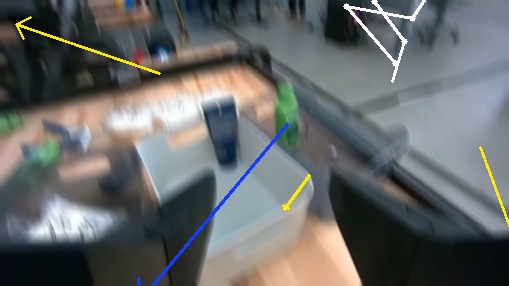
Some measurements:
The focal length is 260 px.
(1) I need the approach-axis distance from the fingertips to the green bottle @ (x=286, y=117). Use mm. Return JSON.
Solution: {"value_mm": 273}
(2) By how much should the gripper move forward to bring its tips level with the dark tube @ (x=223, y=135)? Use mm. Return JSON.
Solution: {"value_mm": 243}
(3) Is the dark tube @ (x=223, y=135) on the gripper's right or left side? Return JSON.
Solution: {"value": "left"}
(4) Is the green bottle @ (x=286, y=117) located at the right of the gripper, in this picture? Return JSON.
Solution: {"value": true}
